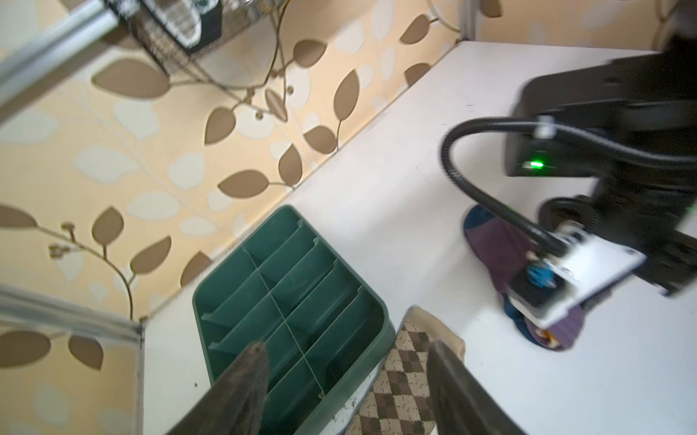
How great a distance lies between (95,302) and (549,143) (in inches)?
32.19

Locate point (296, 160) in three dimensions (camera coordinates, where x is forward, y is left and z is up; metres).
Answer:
(0.635, 0.135, 0.139)

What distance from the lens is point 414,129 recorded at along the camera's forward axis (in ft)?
1.89

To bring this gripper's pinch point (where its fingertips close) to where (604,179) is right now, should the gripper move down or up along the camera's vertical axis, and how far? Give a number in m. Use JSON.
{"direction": "up", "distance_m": 0.078}

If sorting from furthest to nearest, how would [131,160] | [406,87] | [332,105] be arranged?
[406,87]
[332,105]
[131,160]

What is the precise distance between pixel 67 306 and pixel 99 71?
1.466 ft

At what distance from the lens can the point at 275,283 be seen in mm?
454

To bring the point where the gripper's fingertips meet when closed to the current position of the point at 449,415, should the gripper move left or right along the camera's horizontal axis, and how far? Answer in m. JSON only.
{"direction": "right", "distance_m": 0.033}

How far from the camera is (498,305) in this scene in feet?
1.04

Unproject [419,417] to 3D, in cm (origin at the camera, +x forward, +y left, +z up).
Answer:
(28.2, -8.3, -21.8)

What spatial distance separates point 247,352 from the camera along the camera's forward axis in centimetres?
8.4

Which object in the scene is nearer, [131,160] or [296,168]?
[131,160]

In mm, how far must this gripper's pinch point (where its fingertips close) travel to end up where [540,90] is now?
207

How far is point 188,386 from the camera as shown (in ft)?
1.43

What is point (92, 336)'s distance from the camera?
531 millimetres

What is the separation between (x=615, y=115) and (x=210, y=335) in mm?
516

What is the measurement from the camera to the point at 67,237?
45.4cm

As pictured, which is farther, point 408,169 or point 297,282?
point 408,169

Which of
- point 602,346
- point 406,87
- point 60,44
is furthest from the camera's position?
point 406,87

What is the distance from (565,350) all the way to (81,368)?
80.8 cm

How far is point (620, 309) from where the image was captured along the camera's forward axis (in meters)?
0.27

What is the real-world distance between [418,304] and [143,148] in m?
0.55

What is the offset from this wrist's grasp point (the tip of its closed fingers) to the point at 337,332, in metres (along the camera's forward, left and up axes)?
(0.245, 0.014, -0.099)

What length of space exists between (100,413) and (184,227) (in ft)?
1.15

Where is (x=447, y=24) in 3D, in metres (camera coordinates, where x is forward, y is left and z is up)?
(0.689, -0.282, 0.514)

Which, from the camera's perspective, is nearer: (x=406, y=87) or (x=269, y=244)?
(x=269, y=244)

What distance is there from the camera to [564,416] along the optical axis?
9.61 inches
